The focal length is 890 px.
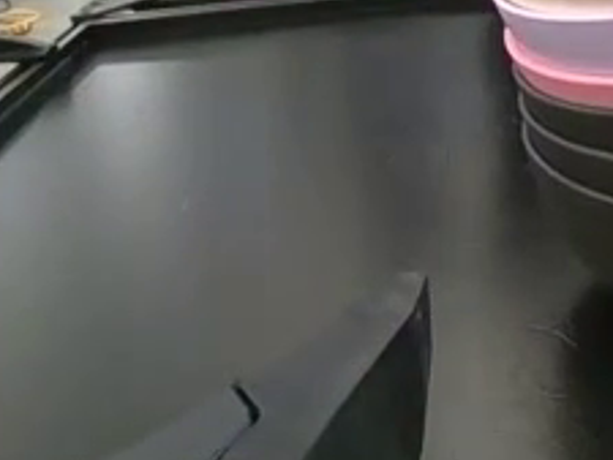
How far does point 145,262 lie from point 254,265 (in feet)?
0.189

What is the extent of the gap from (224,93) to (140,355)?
0.282 m

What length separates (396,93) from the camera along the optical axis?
581 millimetres

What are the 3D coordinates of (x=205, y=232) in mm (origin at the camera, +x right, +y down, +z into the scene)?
(-48, 1, 473)

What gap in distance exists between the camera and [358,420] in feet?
0.257

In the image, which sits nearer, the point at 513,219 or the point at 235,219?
the point at 513,219

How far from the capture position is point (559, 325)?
0.345 meters

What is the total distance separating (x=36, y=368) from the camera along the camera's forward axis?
1.329 ft

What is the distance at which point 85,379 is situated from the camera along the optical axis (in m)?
0.392

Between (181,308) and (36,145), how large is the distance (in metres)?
0.247

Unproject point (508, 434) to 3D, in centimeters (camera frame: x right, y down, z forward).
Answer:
(7.0, 7.1, 30.4)

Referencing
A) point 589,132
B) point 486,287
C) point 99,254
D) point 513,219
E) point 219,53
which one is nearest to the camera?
point 589,132

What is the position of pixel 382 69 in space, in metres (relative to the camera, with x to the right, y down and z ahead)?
(0.054, -0.113, 0.625)

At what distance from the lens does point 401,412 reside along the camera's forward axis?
9.2 cm

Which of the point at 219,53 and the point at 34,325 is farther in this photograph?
the point at 219,53

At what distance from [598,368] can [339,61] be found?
1.279ft

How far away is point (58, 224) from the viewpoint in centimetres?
51.6

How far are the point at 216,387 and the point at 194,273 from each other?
0.296 feet

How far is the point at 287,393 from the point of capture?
7.9 cm

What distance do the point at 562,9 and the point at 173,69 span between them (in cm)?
48.7

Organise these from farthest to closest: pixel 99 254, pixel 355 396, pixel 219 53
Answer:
pixel 219 53
pixel 99 254
pixel 355 396

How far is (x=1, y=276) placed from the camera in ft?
1.570

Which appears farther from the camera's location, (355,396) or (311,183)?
(311,183)
